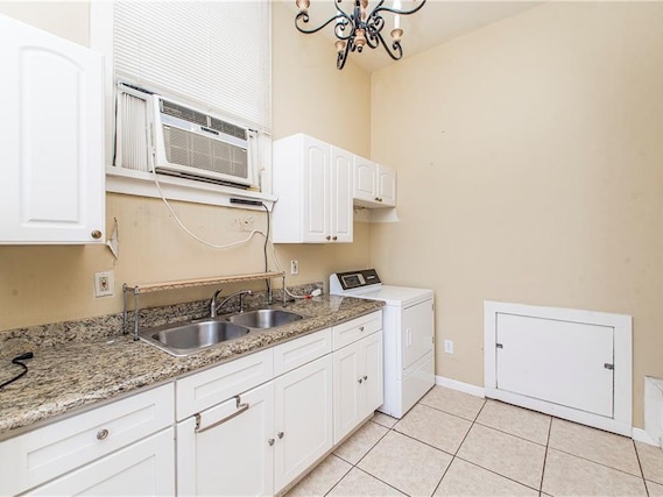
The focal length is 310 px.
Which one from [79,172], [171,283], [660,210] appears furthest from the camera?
[660,210]

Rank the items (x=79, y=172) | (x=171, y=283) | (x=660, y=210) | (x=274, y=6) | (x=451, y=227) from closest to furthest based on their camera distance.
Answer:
(x=79, y=172) < (x=171, y=283) < (x=660, y=210) < (x=274, y=6) < (x=451, y=227)

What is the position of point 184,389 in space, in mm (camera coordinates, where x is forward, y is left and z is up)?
(1185, 552, -531)

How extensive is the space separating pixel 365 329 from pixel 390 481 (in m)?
0.85

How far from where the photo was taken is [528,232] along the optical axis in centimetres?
243

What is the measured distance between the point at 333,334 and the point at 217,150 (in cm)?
130

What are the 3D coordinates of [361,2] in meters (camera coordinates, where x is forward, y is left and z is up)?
(1.59, -0.16, 1.25)

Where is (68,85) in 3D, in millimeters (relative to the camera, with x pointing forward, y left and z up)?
(1174, 976, 605)

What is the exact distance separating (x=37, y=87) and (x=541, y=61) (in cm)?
306

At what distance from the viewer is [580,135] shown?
7.29 ft

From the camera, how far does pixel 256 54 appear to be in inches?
87.3

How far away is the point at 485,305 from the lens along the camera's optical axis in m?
2.62

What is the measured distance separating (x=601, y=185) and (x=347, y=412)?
233cm

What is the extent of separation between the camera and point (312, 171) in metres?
2.26

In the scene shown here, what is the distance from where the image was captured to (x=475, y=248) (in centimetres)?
267

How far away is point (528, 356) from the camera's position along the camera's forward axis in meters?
2.43

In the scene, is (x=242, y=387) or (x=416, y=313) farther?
(x=416, y=313)

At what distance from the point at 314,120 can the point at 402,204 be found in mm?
1167

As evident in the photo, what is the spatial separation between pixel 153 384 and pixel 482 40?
10.9 feet

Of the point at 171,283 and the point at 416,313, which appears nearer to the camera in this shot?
the point at 171,283

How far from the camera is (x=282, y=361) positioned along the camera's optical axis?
5.12ft

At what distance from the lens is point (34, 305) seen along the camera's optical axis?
1.32 m

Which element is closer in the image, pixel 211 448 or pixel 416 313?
pixel 211 448
